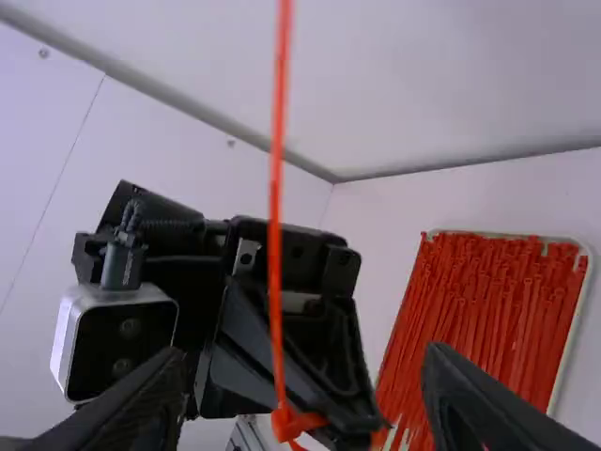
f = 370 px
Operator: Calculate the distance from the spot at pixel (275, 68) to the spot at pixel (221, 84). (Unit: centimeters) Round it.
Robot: About 18 cm apart.
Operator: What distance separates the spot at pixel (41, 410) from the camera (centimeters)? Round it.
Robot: Its depth is about 76 cm.
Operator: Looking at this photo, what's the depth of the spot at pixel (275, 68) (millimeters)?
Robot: 597 mm from the camera.
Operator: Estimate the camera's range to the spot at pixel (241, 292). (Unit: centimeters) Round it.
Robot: The depth is 16 cm.
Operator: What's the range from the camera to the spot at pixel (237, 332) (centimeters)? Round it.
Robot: Close to 16 cm.
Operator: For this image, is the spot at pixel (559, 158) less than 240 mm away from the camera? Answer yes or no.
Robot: no
